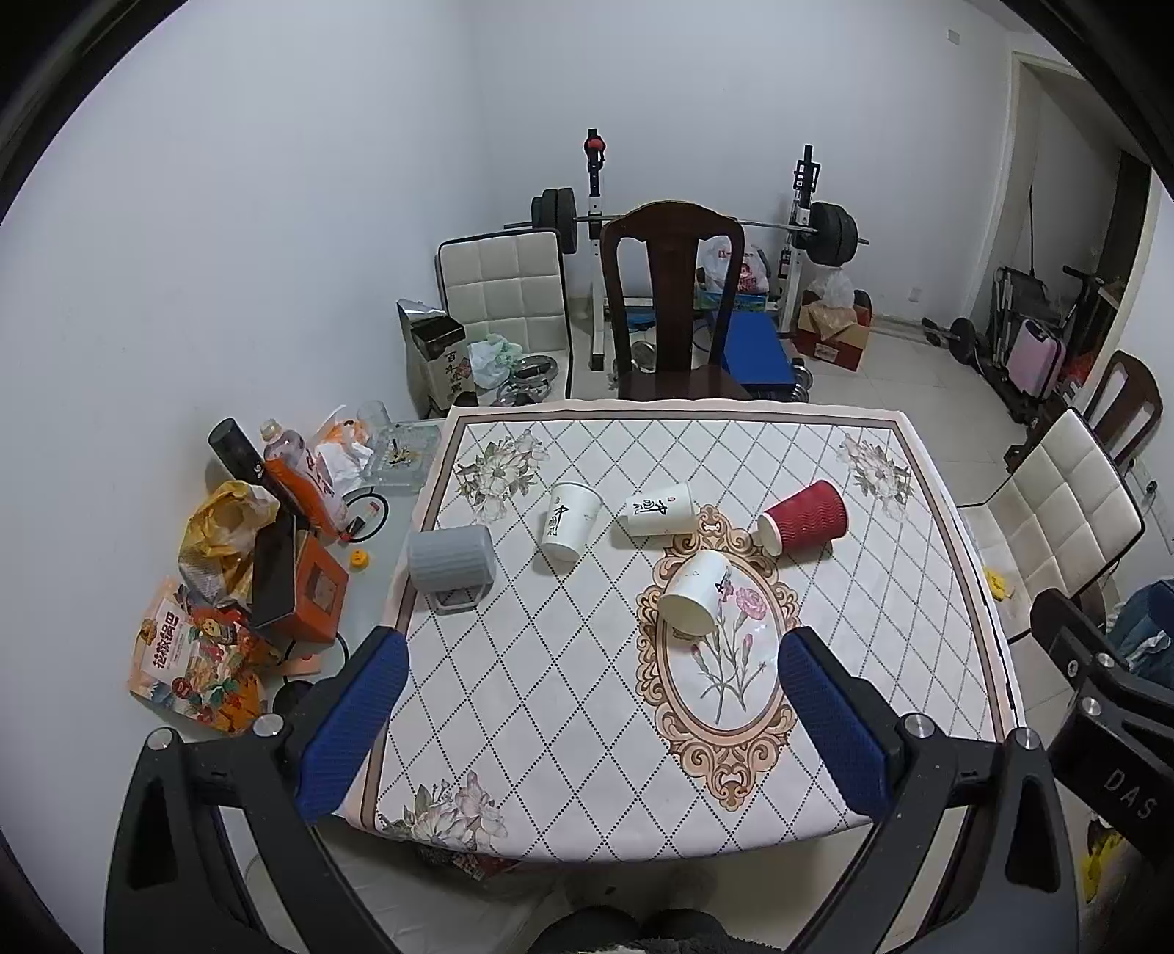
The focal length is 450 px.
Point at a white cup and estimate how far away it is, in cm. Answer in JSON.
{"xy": [694, 593], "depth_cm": 49.3}
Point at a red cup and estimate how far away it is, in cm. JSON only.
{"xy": [804, 516], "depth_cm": 55.1}
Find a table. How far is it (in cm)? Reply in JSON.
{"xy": [558, 734], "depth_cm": 46.5}
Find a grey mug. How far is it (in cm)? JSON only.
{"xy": [450, 560], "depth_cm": 53.9}
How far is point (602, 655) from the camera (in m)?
0.52
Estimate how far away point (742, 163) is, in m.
1.70
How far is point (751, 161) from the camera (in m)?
1.69
